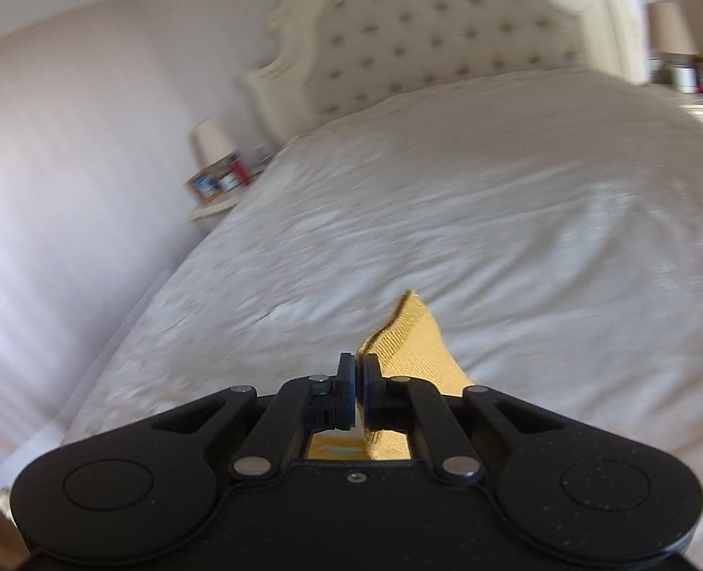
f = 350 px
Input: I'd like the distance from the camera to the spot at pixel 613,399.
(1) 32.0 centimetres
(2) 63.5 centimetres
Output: 1
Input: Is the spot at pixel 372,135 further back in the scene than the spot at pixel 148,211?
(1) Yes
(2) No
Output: 2
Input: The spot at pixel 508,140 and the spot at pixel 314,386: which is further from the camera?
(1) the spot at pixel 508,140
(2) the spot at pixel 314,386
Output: 1
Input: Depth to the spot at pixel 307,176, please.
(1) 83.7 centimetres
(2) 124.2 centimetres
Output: 2
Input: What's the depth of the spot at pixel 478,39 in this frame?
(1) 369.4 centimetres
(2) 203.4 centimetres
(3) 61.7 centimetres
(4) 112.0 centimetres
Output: 4
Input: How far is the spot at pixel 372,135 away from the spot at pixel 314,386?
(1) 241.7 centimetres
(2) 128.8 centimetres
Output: 2
